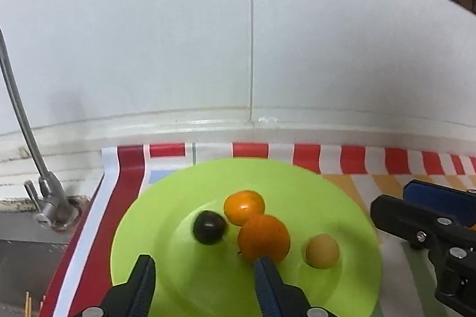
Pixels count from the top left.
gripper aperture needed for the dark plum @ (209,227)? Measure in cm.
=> Maybe 2.6cm.
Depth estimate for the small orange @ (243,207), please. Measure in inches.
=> Looks like 9.0in.
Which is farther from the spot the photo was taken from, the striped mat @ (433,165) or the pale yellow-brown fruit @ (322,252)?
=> I'd go with the striped mat.
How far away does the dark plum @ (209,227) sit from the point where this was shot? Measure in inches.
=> Approximately 8.4in.
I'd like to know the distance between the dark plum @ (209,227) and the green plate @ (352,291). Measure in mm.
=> Roughly 121mm in a straight line.
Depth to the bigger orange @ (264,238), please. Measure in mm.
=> Estimated at 191mm.
